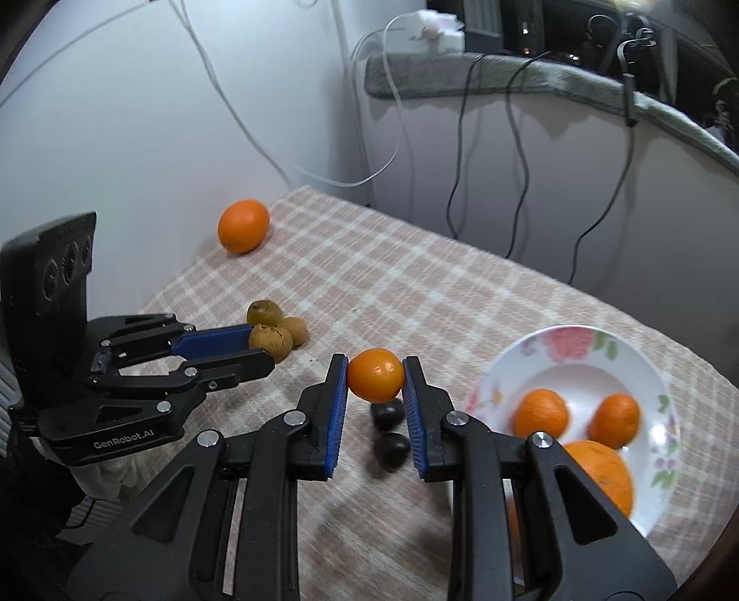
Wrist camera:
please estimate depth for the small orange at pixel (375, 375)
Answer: Somewhere near 10.5 centimeters.
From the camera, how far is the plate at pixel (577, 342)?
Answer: Approximately 16.5 centimeters.
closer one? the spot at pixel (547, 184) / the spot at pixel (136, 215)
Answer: Going with the spot at pixel (136, 215).
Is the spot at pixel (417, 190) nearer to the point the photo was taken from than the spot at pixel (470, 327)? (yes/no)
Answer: No.
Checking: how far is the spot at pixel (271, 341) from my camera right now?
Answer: The depth is 15.6 centimeters.
